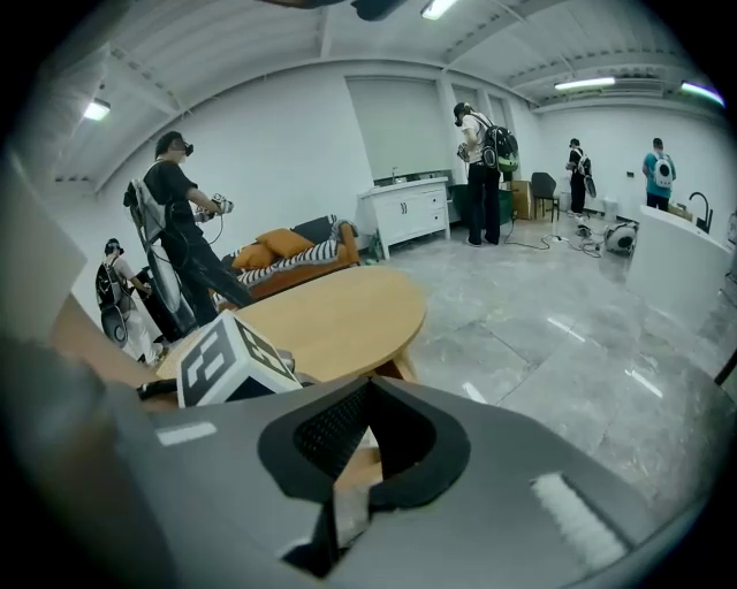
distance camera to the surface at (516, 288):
0.96 metres.
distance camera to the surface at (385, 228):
1.84 metres.
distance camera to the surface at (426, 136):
2.04 metres.
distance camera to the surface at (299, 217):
1.94 metres.
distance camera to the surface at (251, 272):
1.55 metres.
